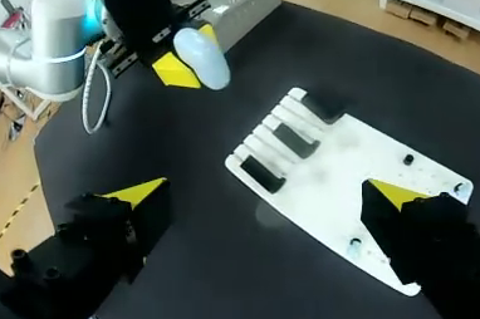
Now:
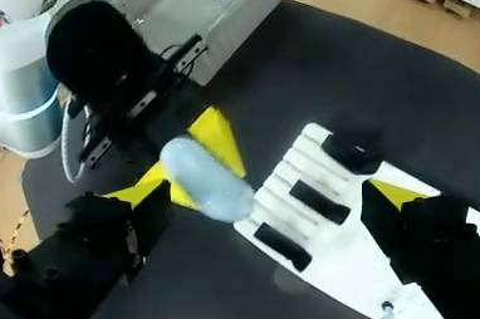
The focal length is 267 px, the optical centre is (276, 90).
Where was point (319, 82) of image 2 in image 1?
[306, 60]
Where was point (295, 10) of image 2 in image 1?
[293, 10]
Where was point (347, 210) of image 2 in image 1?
[318, 147]
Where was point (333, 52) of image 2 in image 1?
[320, 39]
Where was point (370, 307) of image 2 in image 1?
[337, 240]
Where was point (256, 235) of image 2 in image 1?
[242, 166]
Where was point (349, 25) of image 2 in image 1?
[335, 21]
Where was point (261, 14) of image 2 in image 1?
[265, 11]
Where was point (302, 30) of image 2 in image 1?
[296, 24]
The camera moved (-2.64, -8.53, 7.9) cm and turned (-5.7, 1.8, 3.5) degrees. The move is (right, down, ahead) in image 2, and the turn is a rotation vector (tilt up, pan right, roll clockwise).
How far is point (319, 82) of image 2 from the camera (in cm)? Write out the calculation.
Match in image 1: (306, 60)
Lens distortion: small
Without the rotation = (306, 60) rotated by (5.7, -1.8, -3.5) degrees = (295, 31)
Parallax in y = 31 − 82 = -51 px
Pixels from centre = 31 − 90 = -59 px
Depth = (focal length × move down − pixels from centre × move ahead) ÷ parallax = (267 × (-8.53) − (-59) × 7.9) ÷ (-51) = (-2277.51 − (-466.1)) ÷ (-51) = -1811.41 ÷ (-51) = 35.5 cm
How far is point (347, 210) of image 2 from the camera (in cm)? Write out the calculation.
Match in image 1: (318, 147)
Lens distortion: too large to triangulate
Depth ≈ 22.8 cm
